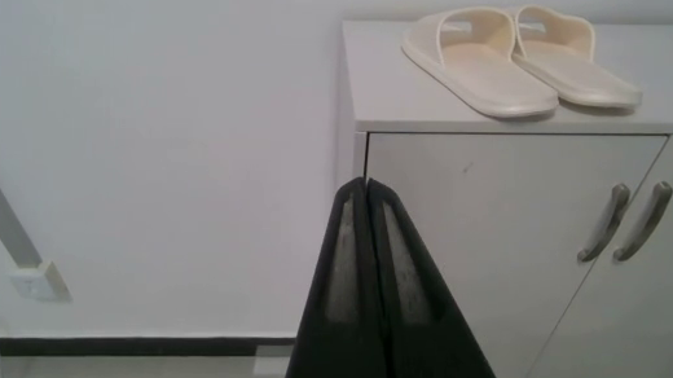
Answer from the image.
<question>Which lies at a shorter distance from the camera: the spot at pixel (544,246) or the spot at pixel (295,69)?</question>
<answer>the spot at pixel (544,246)</answer>
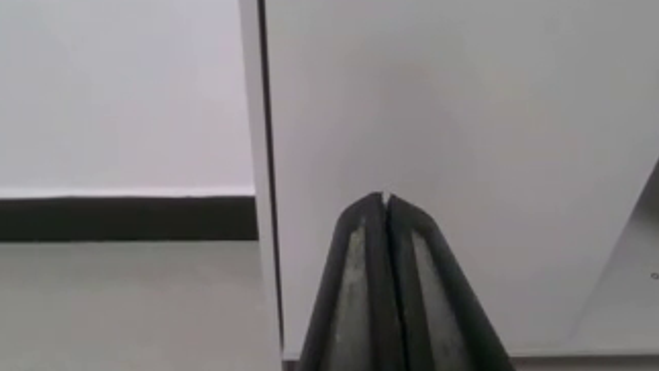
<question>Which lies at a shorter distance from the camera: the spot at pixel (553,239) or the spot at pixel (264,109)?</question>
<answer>the spot at pixel (264,109)</answer>
